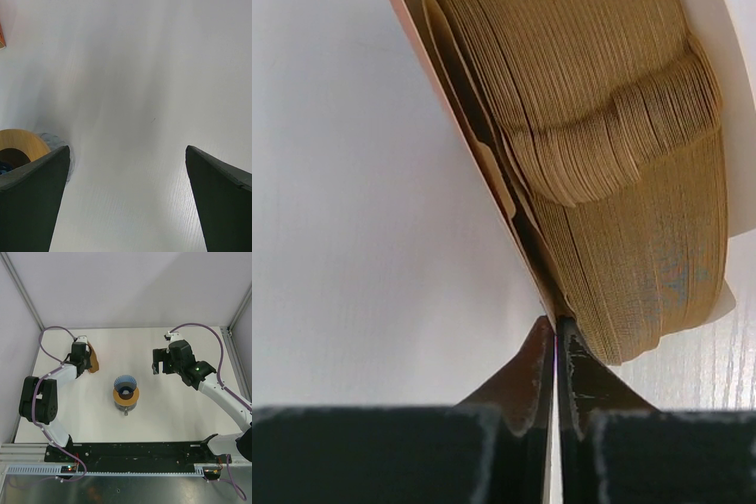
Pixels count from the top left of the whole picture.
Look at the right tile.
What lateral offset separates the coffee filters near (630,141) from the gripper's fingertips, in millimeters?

It's 17 mm to the right.

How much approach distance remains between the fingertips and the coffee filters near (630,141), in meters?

I'd say 0.010 m.

